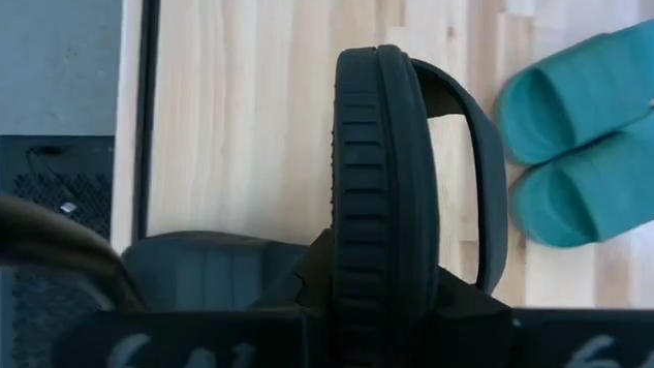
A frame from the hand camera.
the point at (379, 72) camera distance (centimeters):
8.0
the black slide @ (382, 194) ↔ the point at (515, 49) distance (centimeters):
41.4
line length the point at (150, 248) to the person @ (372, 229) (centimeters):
not in this picture
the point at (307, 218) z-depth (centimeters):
31.3
